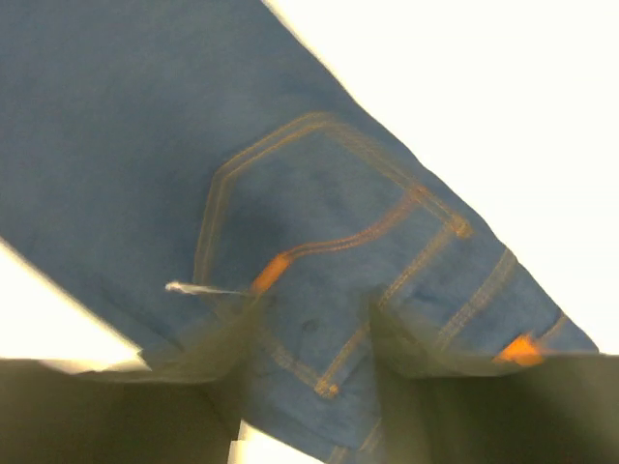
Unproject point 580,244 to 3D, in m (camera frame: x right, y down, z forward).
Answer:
(0.192, -0.002, 0.270)

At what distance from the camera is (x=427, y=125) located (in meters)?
0.252

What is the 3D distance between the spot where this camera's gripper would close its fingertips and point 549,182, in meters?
0.215

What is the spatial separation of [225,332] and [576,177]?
0.910 ft

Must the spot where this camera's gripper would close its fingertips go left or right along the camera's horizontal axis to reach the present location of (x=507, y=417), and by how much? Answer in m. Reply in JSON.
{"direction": "right", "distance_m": 0.019}

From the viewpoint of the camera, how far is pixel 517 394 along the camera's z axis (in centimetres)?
3.1

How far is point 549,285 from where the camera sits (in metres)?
0.271

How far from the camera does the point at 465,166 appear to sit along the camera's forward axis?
25.7cm

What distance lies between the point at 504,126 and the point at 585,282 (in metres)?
0.131

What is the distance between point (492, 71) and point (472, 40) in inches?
1.00

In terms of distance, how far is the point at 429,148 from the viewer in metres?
0.253

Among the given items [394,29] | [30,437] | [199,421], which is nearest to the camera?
[30,437]

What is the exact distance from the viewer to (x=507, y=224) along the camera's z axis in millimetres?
263

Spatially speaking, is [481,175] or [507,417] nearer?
[507,417]

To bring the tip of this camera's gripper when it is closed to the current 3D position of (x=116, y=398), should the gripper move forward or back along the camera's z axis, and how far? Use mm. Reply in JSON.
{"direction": "back", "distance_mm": 112}

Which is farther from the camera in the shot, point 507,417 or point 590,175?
point 590,175

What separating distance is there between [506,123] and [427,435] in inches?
10.24

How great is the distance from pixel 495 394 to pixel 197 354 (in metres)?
0.064

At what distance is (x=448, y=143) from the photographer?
0.835 feet

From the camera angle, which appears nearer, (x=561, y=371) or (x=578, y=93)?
(x=561, y=371)

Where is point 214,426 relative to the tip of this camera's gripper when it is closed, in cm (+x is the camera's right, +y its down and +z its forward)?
(-1.4, 0.5, -9.0)

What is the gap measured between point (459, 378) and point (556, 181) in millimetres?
282

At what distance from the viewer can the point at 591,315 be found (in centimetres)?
27.7

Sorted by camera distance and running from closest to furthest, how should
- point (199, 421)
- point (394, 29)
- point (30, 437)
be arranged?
point (30, 437) → point (199, 421) → point (394, 29)

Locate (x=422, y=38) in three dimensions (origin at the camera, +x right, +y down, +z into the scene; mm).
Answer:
(70, -141, 247)

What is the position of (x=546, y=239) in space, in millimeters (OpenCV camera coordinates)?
(166, -5, 268)

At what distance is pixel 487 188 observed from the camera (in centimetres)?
26.0
